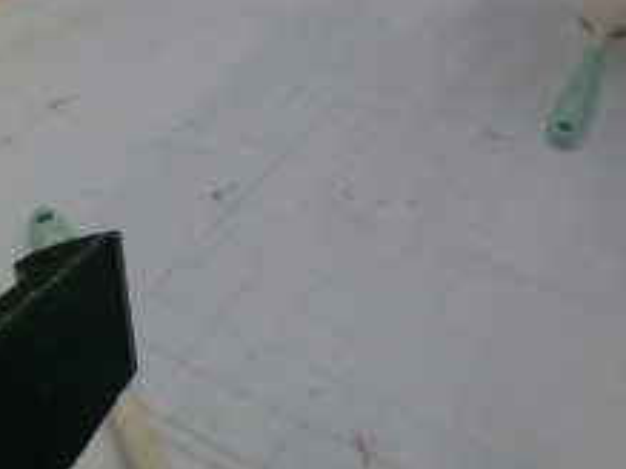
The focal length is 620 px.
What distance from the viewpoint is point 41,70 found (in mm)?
366

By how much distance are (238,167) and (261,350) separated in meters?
0.107

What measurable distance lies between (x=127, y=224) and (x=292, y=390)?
11.0cm

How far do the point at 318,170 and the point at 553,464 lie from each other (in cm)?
16.7

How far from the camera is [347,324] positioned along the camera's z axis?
0.235 m

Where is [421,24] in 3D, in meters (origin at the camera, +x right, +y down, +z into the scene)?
(0.074, -0.142, 0.411)

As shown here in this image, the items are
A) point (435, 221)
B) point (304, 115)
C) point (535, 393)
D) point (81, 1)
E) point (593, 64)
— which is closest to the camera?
point (535, 393)

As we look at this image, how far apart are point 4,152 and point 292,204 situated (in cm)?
14.5

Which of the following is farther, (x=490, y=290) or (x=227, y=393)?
(x=490, y=290)

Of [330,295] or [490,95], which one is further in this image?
[490,95]

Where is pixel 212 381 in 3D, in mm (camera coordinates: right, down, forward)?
(-34, 51, 219)

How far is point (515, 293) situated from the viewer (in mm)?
244

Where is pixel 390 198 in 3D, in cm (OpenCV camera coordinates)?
(3.6, -1.7, 28.6)

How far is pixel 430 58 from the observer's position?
378 millimetres

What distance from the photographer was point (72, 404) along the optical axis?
8.2 cm

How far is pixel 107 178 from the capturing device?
297 millimetres

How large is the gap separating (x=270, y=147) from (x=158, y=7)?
6.96 inches

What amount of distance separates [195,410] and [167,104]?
0.187 m

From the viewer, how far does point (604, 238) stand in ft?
0.870

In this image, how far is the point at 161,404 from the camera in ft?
0.700

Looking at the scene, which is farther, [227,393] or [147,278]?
[147,278]

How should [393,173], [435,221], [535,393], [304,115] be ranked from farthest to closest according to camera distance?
[304,115]
[393,173]
[435,221]
[535,393]

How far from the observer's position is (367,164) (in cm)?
30.3
